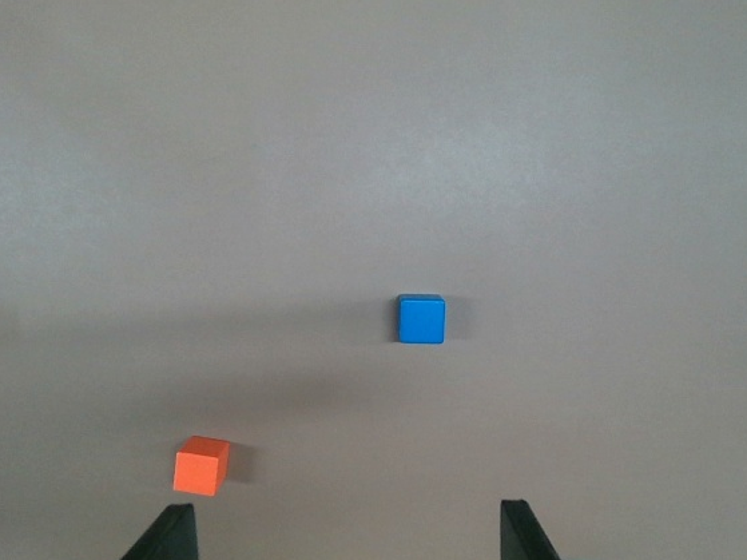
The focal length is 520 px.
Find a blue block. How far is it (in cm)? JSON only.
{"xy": [422, 312], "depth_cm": 56.9}
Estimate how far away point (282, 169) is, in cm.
58.9
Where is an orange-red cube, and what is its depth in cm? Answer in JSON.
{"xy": [202, 456], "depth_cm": 60.2}
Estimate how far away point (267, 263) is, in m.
0.608
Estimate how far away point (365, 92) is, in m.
0.575
